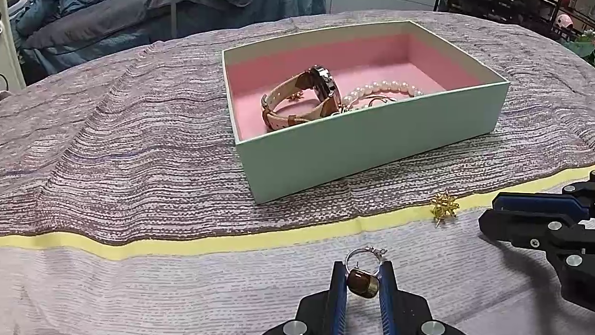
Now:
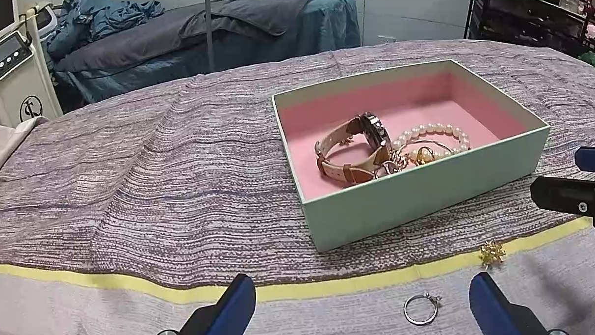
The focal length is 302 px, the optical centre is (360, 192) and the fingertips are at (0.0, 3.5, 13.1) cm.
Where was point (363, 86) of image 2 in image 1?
[316, 43]
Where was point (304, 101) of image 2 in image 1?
[254, 57]
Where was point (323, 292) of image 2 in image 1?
[258, 245]
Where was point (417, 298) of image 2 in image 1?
[359, 252]
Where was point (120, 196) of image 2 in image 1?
[68, 156]
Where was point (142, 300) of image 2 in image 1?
[78, 256]
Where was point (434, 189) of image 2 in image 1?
[380, 138]
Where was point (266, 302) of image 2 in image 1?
[199, 256]
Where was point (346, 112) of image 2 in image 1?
[297, 69]
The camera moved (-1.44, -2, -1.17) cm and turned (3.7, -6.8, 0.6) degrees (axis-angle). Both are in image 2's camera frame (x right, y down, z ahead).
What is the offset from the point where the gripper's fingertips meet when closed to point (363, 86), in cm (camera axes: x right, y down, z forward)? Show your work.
Same point in image 1: (316, 43)
Lens distortion: too large to triangulate
Depth by eye ~ 28.3 cm
Right of the camera ~ 0.3 cm
Down from the camera ~ -10.4 cm
From the fingertips = (right, down, depth) - fingertips = (0.3, -10.4, 28.3) - (0.0, 3.5, 13.1) = (0.3, -13.9, 15.2) cm
Between the fingers? no
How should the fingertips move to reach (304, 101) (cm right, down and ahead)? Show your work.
Same point in image 1: (254, 57)
Lens distortion: too large to triangulate
Depth by eye ~ 27.1 cm
Right of the camera ~ -5.3 cm
Down from the camera ~ -8.5 cm
From the fingertips = (right, down, depth) - fingertips = (-5.3, -8.5, 27.1) - (0.0, 3.5, 13.1) = (-5.3, -12.0, 14.0) cm
Between the fingers? no
